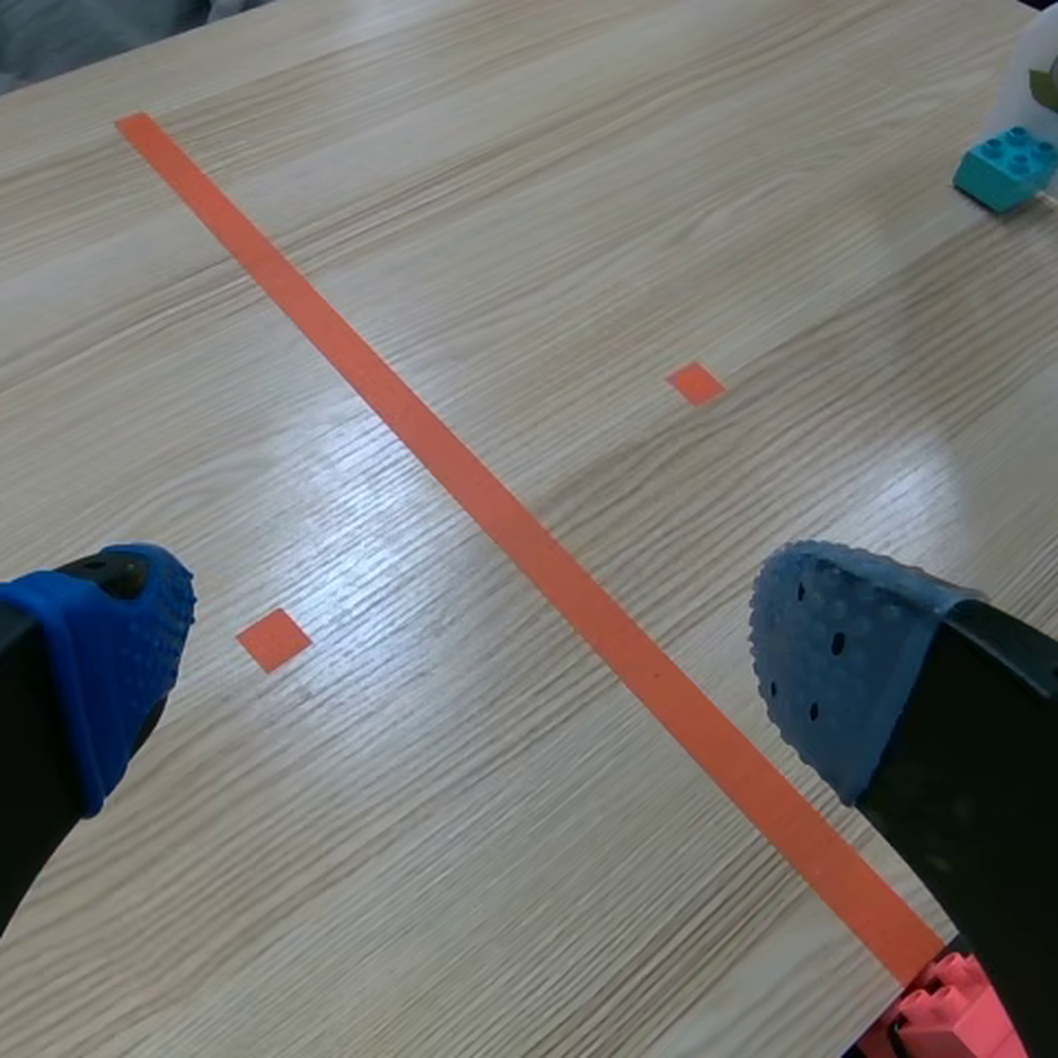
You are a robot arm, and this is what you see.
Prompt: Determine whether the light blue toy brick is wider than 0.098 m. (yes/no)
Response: No

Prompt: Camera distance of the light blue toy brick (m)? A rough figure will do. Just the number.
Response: 0.44

